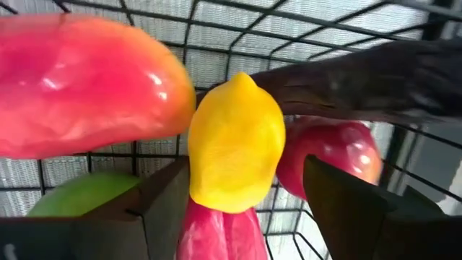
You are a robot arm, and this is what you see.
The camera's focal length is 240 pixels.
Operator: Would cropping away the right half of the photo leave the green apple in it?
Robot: yes
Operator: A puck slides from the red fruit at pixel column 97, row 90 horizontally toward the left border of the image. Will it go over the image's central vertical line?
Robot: no
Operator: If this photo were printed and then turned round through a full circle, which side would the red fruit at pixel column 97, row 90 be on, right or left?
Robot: left
